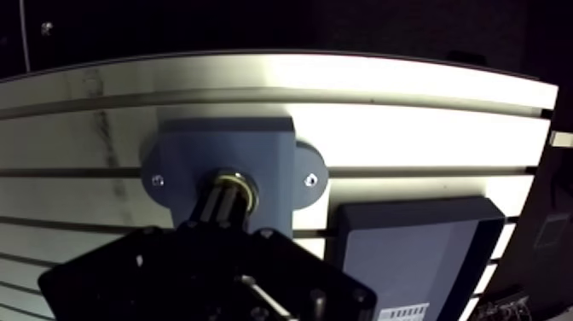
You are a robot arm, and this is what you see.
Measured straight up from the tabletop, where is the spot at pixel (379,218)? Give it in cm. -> ~2.1 centimetres
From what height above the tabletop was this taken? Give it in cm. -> ~18.4 centimetres
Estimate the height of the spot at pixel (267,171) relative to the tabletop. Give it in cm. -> ~2.4 centimetres
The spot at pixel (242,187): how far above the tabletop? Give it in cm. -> ~3.0 centimetres
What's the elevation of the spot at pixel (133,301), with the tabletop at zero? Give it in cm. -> ~12.7 centimetres
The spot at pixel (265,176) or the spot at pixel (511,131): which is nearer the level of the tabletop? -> the spot at pixel (511,131)
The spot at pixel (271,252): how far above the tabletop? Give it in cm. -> ~9.3 centimetres
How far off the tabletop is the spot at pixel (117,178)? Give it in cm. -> ~0.0 centimetres
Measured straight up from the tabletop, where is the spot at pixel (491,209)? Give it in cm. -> ~2.2 centimetres
